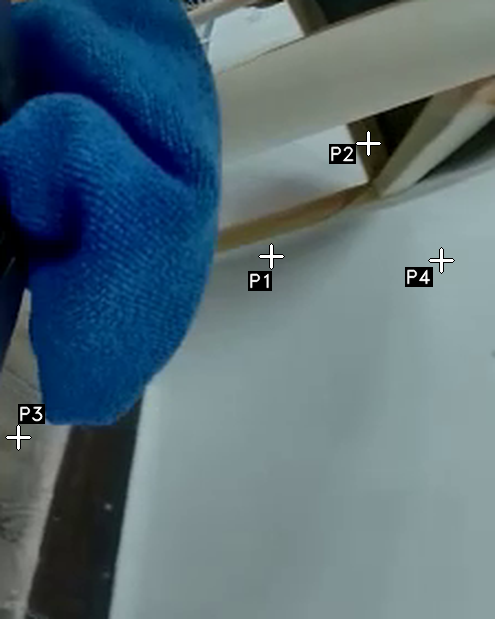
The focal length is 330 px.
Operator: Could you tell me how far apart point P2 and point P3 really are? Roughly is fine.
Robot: 18in.
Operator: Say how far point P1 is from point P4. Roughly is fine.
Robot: 7in.
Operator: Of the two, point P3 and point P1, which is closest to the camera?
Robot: Point P3.
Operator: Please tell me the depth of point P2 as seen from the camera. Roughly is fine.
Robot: 13in.
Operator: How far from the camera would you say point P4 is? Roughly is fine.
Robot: 12in.
